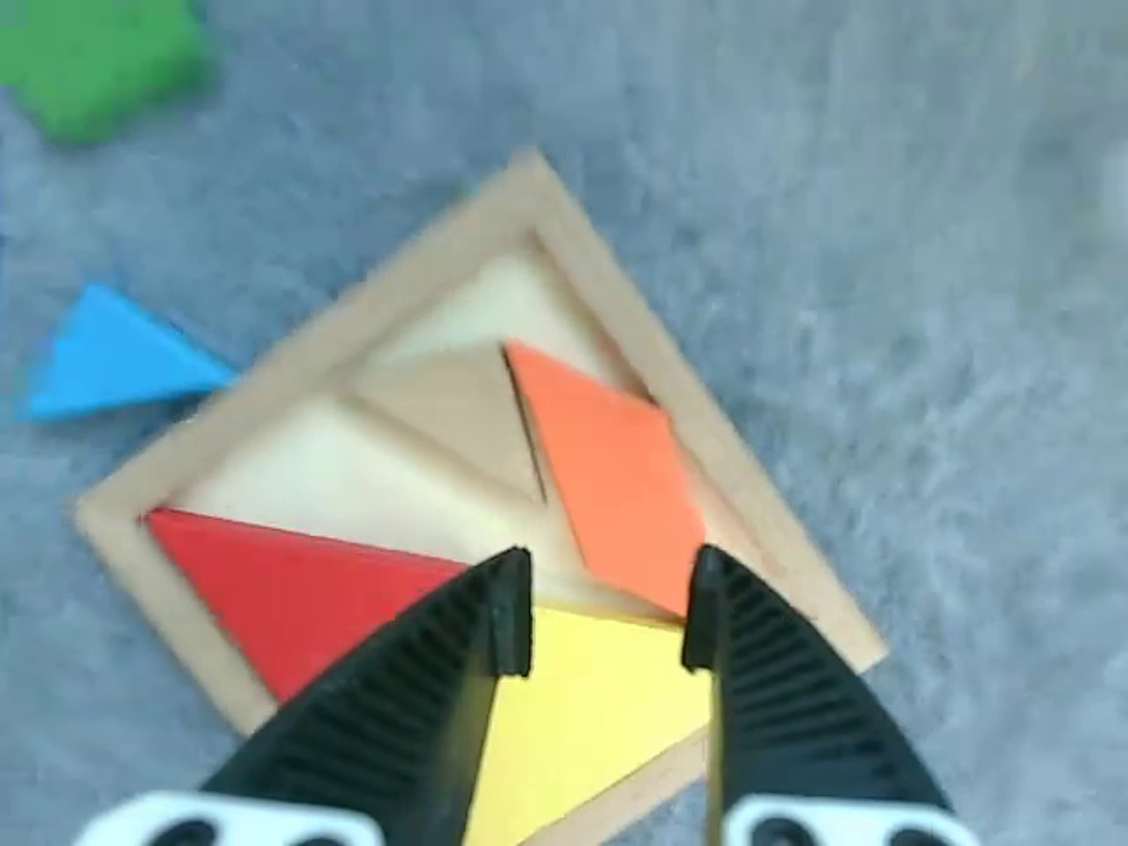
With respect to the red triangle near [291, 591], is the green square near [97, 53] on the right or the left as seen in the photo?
left

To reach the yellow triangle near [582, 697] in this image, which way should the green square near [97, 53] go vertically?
down

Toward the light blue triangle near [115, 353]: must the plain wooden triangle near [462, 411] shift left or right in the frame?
left

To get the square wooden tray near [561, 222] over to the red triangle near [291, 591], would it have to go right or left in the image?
left

